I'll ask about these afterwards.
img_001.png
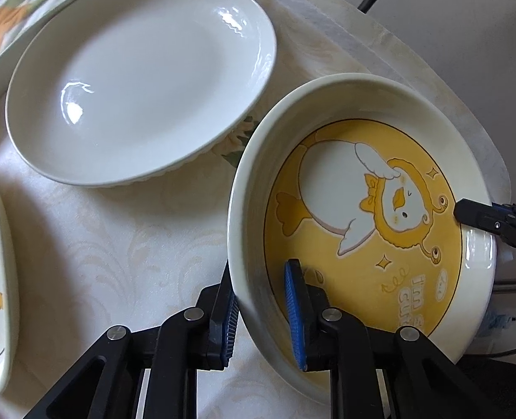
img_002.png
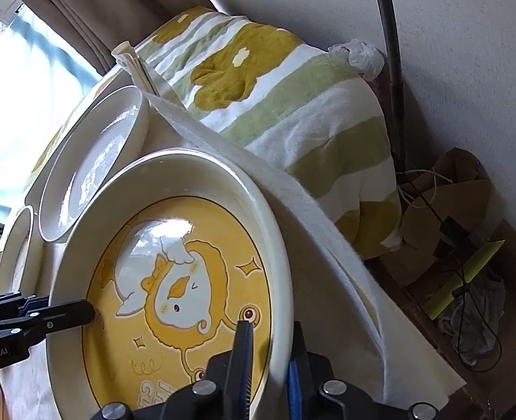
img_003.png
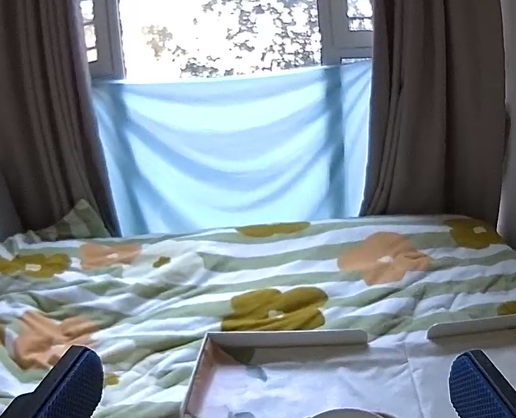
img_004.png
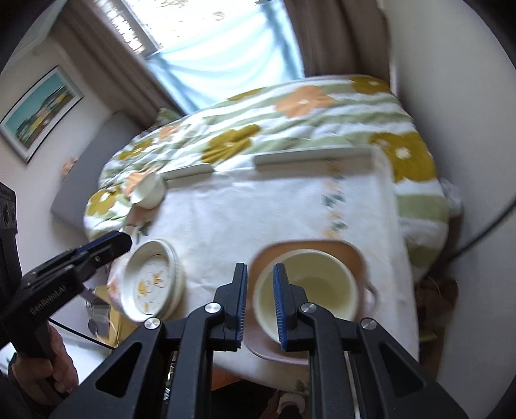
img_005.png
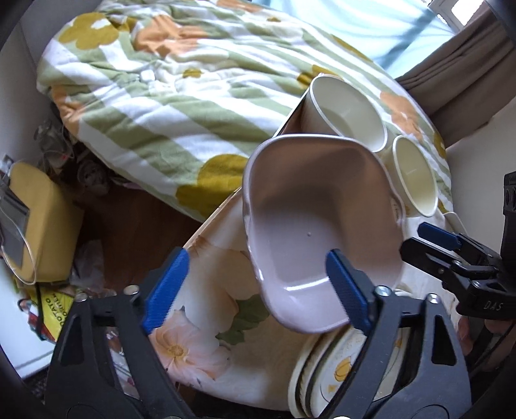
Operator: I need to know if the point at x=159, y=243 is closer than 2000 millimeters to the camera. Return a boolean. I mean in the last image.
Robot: true
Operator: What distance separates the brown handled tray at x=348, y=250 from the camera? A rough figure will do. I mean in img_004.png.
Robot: 210 millimeters
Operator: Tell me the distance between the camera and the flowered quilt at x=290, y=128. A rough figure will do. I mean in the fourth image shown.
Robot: 736 millimeters
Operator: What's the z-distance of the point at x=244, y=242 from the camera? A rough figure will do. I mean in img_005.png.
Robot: 170 millimeters
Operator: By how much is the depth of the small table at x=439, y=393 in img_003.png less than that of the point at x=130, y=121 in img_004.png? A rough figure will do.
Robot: 856 millimeters
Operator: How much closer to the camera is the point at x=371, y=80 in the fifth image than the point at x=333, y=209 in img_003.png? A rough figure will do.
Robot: 1140 millimeters
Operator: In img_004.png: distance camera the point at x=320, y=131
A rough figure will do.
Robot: 689 millimeters
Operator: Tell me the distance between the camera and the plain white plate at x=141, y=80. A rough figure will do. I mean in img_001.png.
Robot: 152 millimeters
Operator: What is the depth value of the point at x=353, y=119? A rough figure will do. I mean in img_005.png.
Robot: 233 millimeters
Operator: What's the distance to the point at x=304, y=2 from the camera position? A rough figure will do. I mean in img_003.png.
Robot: 1566 millimeters
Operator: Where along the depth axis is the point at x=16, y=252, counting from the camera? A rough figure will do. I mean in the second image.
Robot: 354 millimeters
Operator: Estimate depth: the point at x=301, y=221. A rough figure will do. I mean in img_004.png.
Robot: 320 millimeters
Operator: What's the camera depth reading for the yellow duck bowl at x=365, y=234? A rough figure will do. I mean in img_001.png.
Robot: 142 millimeters
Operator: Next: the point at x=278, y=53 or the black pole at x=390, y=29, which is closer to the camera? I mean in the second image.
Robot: the black pole at x=390, y=29
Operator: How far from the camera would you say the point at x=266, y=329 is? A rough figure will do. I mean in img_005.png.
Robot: 151 millimeters
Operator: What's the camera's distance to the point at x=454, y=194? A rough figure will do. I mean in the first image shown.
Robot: 162 millimeters
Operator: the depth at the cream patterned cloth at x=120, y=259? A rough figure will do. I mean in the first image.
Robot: 132 millimeters
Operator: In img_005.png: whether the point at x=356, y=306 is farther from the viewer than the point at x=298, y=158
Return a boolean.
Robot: false
